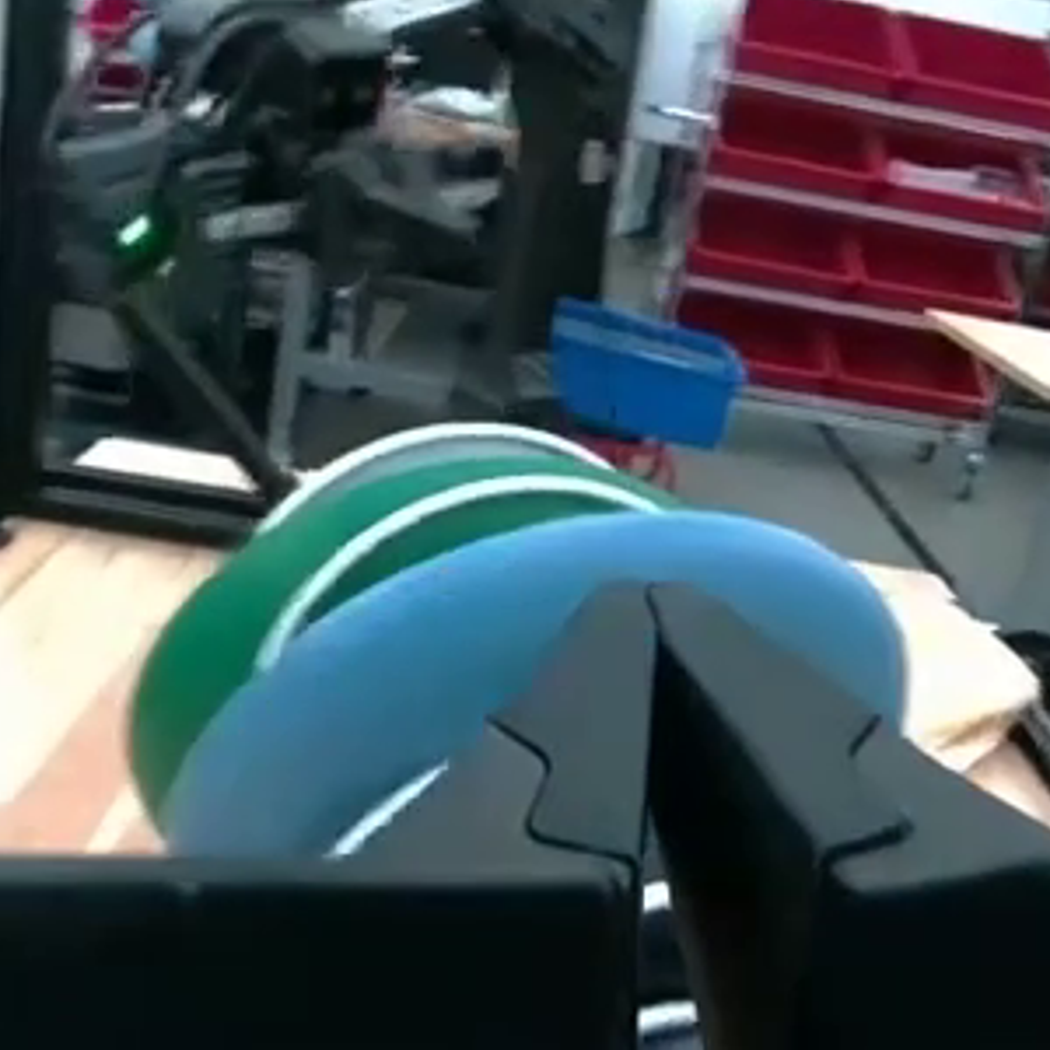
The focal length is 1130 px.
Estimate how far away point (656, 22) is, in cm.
407.1
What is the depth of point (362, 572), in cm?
35.7
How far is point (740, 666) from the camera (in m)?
0.083
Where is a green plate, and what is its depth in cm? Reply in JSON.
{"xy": [288, 579], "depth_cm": 36.2}
